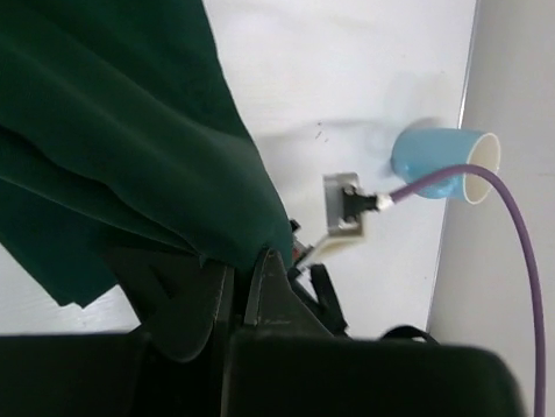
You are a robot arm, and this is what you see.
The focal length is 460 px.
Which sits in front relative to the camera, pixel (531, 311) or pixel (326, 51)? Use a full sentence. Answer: Pixel (531, 311) and pixel (326, 51) differ in depth, and the closer of them is pixel (326, 51).
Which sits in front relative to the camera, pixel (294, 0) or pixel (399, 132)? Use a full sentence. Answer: Pixel (294, 0) and pixel (399, 132) differ in depth, and the closer of them is pixel (294, 0).
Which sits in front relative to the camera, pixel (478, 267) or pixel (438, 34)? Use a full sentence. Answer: Pixel (478, 267) and pixel (438, 34) differ in depth, and the closer of them is pixel (438, 34).
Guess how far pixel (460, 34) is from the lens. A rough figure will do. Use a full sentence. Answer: The depth of pixel (460, 34) is 62cm.
